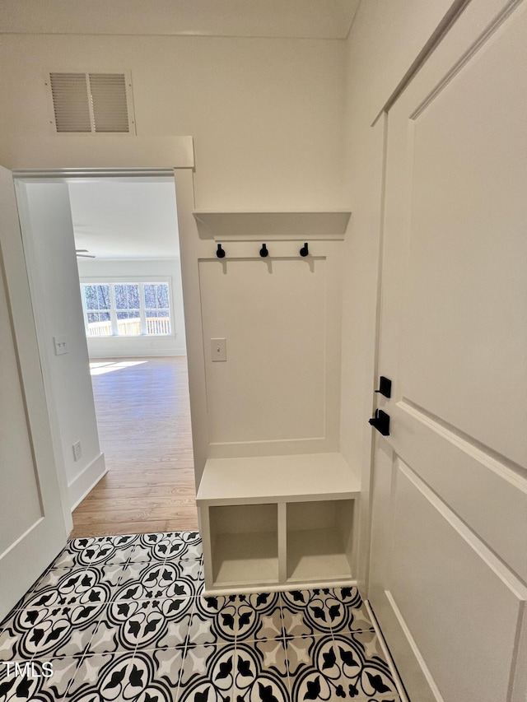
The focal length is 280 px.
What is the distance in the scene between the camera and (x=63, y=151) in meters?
1.33

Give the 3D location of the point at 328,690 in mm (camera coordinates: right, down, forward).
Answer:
(239, 1237, 1017)

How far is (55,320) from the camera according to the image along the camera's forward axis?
1.90m

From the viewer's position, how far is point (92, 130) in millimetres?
1336

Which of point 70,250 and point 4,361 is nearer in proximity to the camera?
point 4,361

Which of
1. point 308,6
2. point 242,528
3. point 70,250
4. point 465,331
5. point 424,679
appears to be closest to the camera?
point 465,331

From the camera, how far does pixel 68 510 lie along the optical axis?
1.82 meters

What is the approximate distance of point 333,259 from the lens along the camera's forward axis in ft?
4.80

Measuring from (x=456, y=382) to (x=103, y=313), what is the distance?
8.56 meters

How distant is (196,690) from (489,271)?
5.42 feet

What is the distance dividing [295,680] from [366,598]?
46cm

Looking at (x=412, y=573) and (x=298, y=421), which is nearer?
(x=412, y=573)

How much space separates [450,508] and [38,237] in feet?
8.07

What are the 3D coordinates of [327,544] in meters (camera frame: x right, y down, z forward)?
(0.36, 1.09, 1.58)

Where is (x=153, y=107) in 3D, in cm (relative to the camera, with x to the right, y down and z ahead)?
(-53, -116, 133)

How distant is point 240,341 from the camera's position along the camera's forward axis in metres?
1.52

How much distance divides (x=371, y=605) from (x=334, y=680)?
1.08ft

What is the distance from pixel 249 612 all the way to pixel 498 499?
1.25 m

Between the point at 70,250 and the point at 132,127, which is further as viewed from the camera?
the point at 70,250

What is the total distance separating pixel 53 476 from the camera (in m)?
1.59

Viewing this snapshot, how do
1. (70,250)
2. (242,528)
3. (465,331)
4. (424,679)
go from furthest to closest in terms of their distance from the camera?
(70,250), (242,528), (424,679), (465,331)

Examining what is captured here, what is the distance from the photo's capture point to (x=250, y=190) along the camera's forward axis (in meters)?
1.40

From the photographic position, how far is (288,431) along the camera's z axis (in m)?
1.61
